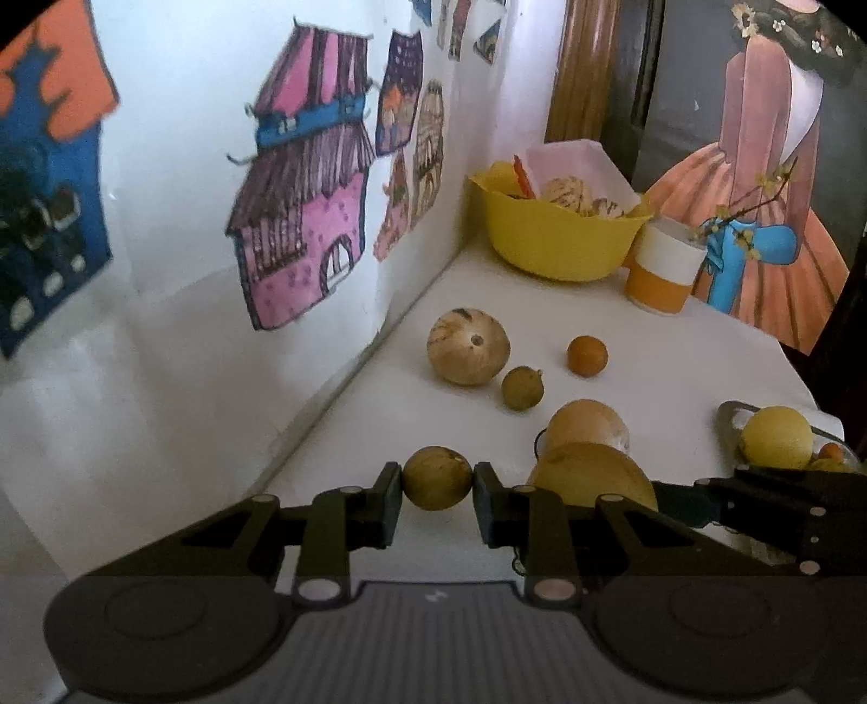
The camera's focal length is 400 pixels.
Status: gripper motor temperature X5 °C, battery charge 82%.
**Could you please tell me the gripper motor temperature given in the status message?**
X5 °C

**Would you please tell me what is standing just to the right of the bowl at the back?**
It is a white and orange cup.

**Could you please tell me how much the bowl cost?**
Sorry, the photo can't show its price.

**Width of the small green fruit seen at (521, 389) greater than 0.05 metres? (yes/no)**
No.

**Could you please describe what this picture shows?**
A black gripper holds a small round fruit over a white surface with other round fruits, a bowl and a cup, beside a wall decorated with colourful drawings of houses.

